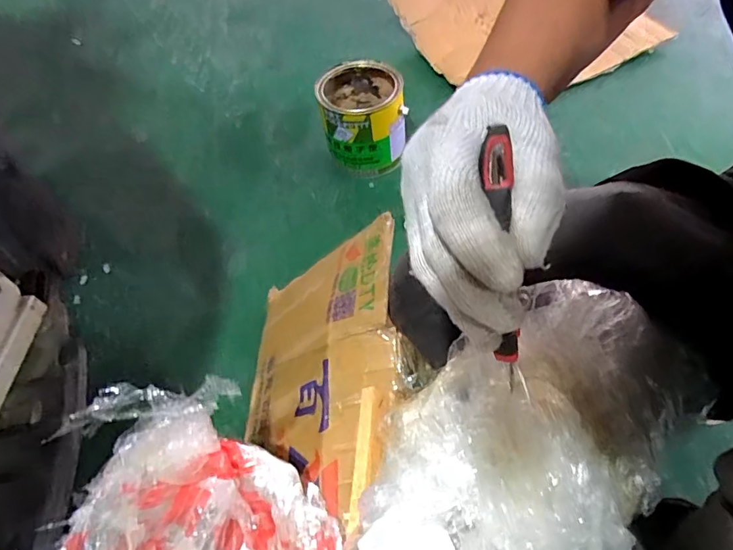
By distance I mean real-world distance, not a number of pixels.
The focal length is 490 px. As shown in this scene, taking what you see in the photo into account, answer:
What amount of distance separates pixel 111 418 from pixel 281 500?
0.577 ft

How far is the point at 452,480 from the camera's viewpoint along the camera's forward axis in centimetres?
31.2

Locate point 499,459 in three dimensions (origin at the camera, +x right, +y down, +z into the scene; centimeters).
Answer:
(8.4, 11.5, 29.9)

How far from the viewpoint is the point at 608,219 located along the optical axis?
0.42 m

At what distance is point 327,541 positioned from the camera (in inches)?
17.48

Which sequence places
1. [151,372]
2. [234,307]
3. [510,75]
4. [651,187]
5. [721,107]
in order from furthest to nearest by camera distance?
1. [721,107]
2. [234,307]
3. [151,372]
4. [651,187]
5. [510,75]

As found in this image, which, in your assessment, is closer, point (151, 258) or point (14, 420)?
point (14, 420)

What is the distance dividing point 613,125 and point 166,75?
1.02 metres

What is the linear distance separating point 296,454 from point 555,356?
323 mm

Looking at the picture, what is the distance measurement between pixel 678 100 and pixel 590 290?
0.90 metres

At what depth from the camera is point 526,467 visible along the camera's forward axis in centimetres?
29.1

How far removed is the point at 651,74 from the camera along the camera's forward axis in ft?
3.22

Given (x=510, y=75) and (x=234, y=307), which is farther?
(x=234, y=307)

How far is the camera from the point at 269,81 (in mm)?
1221

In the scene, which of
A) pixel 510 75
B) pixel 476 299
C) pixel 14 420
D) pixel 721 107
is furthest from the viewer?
pixel 721 107

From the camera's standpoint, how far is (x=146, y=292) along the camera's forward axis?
0.88 metres

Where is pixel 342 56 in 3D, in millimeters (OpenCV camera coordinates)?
(-61, -569, 1279)

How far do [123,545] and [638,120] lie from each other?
112.5cm

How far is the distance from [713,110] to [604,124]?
233 millimetres

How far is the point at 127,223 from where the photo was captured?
1010mm

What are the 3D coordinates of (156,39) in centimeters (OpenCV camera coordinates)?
(-52.1, -58.5, 125.6)

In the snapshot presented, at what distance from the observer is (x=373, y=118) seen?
2.765ft

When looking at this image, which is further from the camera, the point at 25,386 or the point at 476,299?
the point at 25,386
